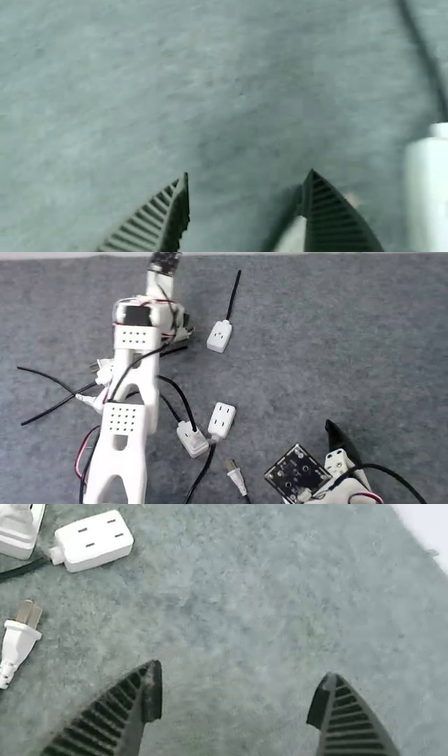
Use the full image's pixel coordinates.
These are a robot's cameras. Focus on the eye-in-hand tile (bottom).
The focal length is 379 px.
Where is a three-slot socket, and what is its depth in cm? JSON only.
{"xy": [92, 539], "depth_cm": 25.9}
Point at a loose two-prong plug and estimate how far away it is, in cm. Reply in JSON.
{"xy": [18, 644], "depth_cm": 22.1}
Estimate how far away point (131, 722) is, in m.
0.10
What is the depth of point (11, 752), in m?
0.22
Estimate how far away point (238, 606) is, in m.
0.33
